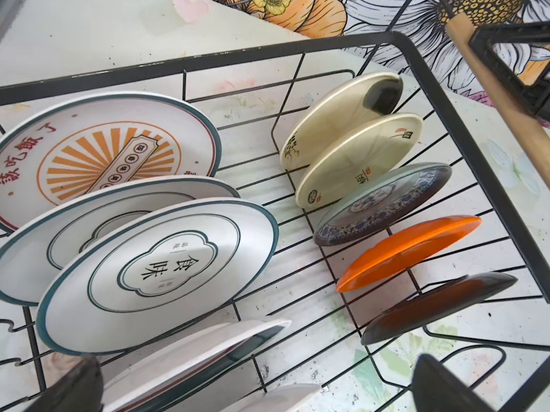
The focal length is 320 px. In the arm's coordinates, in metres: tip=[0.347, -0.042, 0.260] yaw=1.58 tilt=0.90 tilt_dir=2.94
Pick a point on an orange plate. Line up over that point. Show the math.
Orange plate: pixel (410, 249)
Going straight down, the gripper lands at: (192, 354)
Error right in the image ≈ 0.175 m
Error up in the image ≈ 0.079 m
Image right, in the arm's axes = (cos(yaw), sin(yaw)) = (cos(1.58), sin(1.58)) = (-0.009, 1.000)
Image up, in the arm's axes = (-sin(yaw), cos(yaw)) = (-1.000, -0.009)
Move = error right × image right + error up × image up = 0.175 × (-0.009, 1.000) + 0.079 × (-1.000, -0.009) = (-0.081, 0.174) m
Target = tip + move = (0.347, -0.042) + (-0.081, 0.174) = (0.266, 0.132) m
Length of the move = √((-0.081)² + 0.174²) = 0.192 m
Lined up already (within 0.02 m)? 0.192 ≥ 0.02, so no
